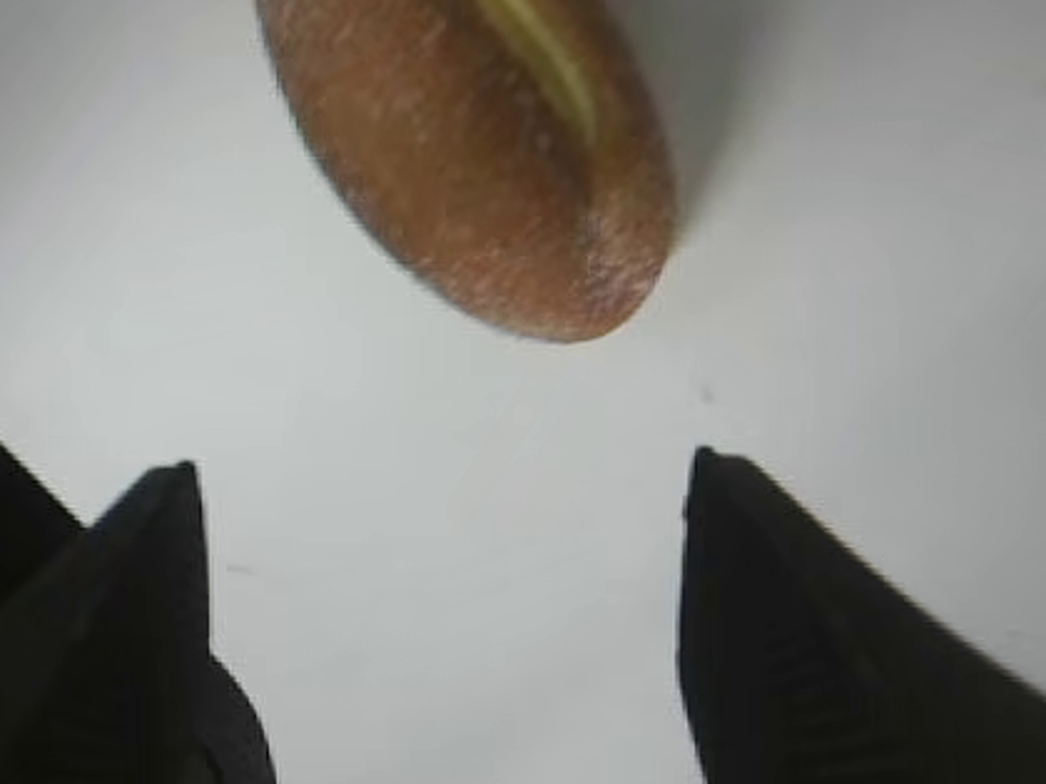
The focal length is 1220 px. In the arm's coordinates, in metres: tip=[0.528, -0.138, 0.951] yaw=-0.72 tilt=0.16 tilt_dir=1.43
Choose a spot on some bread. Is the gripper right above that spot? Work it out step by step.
Bread: pixel (459, 65)
Going straight down, the gripper lands at: (480, 258)
Error right in the picture ≈ -0.004 m
Error up in the picture ≈ 0.036 m
Picture right, in the arm's axes = (cos(yaw), sin(yaw)) = (cos(-0.72), sin(-0.72)) = (0.752, -0.659)
Picture up, in the arm's axes = (-sin(yaw), cos(yaw)) = (0.659, 0.752)
Move = error right × picture right + error up × picture up = -0.004 × (0.752, -0.659) + 0.036 × (0.659, 0.752) = (0.021, 0.030) m
New position = tip + move = (0.528, -0.138) + (0.021, 0.030) = (0.549, -0.108) m
Distance to move = √(0.021² + 0.030²) = 0.037 m
Lined up (within 0.02 m)? 0.037 ≥ 0.02, so no
